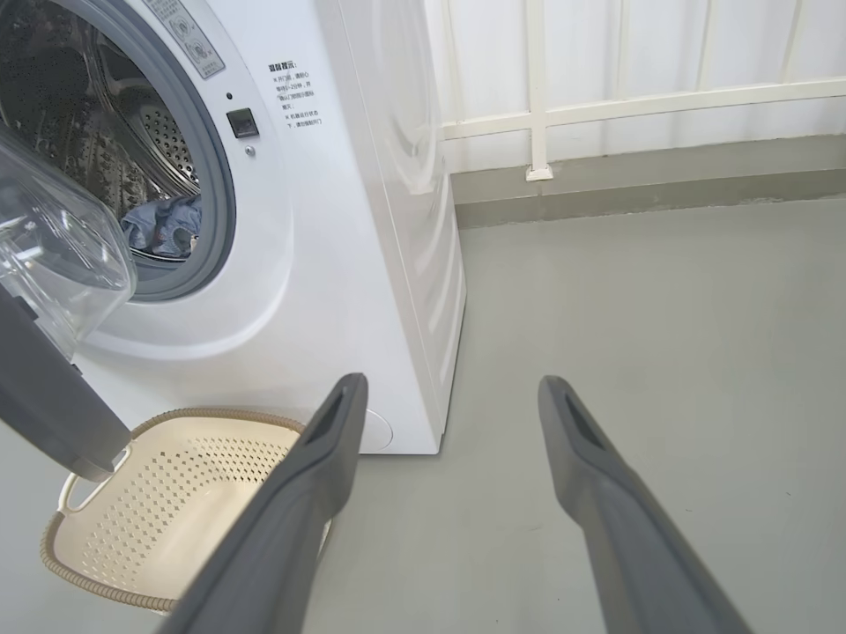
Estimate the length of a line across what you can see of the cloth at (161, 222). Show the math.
Real size ≈ 7.0 cm
Edges: (159, 200), (165, 256)
Size in pixels = √((165 - 159)² + (256 - 200)²) = 56 px
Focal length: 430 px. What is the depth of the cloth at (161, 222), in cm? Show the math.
Depth = focal length · real size / size in pixels = 430 · 7.0 / 56 = 53.8 cm
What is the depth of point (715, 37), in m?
0.936
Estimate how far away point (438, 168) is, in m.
0.633
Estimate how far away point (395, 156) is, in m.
0.439
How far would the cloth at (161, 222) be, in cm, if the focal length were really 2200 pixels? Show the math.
Depth = focal length · real size / size in pixels = 2200 · 7.0 / 56 = 275.0 cm
